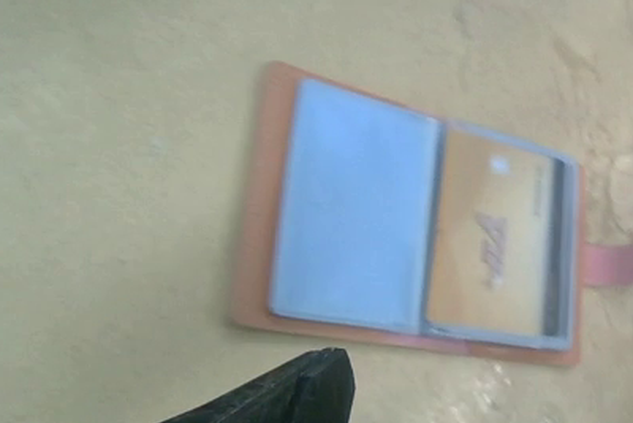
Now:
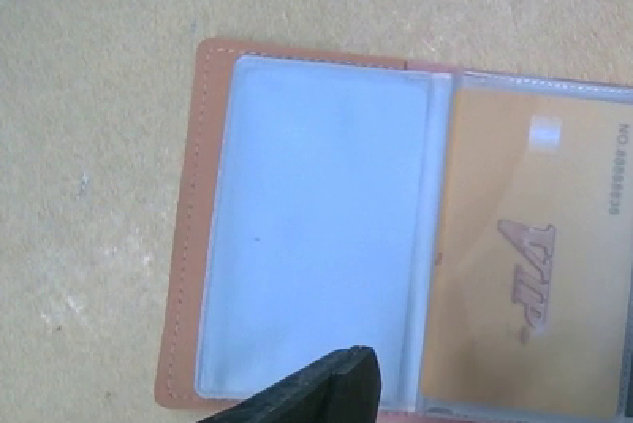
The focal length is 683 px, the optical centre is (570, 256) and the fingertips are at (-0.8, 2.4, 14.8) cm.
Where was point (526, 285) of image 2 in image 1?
[490, 253]
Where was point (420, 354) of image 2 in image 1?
[423, 293]
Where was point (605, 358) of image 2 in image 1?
[533, 300]
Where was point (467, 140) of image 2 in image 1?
[454, 160]
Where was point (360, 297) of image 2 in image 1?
[386, 251]
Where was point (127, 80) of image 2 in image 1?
[198, 75]
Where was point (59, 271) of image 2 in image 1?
[126, 214]
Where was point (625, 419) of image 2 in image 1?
[543, 337]
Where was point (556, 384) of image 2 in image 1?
[507, 314]
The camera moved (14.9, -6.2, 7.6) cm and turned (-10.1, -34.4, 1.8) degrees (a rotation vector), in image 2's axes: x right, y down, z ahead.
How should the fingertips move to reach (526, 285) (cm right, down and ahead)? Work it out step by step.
Same point in image 1: (490, 253)
Lens distortion: small
Without the rotation = (490, 253) rotated by (10.1, 34.4, -1.8) degrees = (930, 115)
Disparity in x = 930 - 526 = 404 px
Pixels from centre = 930 - 570 = 360 px
Depth = (focal length × move right - pixels from centre × move ahead) / disparity = (683 × 14.9 - 360 × 7.6) / 404 = (10176.7 - 2736) / 404 = 7440.7 / 404 = 18.4 cm
Right of the camera = (x - centre x) × depth / focal length = (526 - 570) × 18.4 / 683 = -1.2 cm
Down from the camera = (y - centre y) × depth / focal length = (285 - 256) × 18.4 / 683 = 0.8 cm
From the fingertips = (right, down, depth) - fingertips = (-1.2, 0.8, 18.4) - (-0.8, 2.4, 14.8) = (-0.4, -1.6, 3.6) cm
Is that point where the fingertips would close? no
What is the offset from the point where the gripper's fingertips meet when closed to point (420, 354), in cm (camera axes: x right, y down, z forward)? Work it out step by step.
Same point in image 1: (423, 293)
Lens distortion: small
Without the rotation = (423, 293) rotated by (10.1, 34.4, -1.8) degrees = (850, 165)
Disparity in x = 850 - 420 = 430 px
Pixels from centre = 850 - 570 = 280 px
Depth = (focal length × move right - pixels from centre × move ahead) / disparity = (683 × 14.9 - 280 × 7.6) / 430 = (10176.7 - 2128) / 430 = 8048.7 / 430 = 18.7 cm
Right of the camera = (x - centre x) × depth / focal length = (420 - 570) × 18.7 / 683 = -4.1 cm
Down from the camera = (y - centre y) × depth / focal length = (354 - 256) × 18.7 / 683 = 2.7 cm
From the fingertips = (right, down, depth) - fingertips = (-4.1, 2.7, 18.7) - (-0.8, 2.4, 14.8) = (-3.3, 0.3, 3.9) cm
Is that point where the fingertips would close? no
